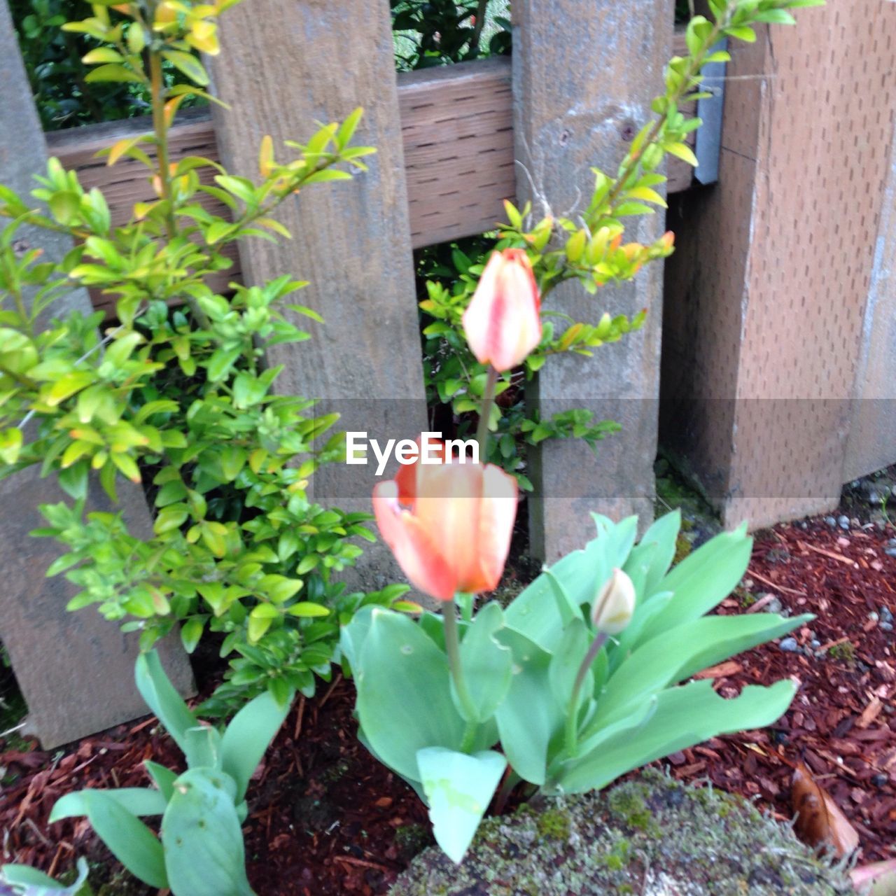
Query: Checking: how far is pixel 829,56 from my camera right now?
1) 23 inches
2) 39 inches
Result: 2) 39 inches
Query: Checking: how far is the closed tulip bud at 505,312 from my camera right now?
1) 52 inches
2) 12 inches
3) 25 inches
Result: 3) 25 inches
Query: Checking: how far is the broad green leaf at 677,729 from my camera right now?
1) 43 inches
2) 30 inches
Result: 2) 30 inches
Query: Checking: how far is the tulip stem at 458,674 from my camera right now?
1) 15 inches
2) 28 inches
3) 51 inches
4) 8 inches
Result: 2) 28 inches
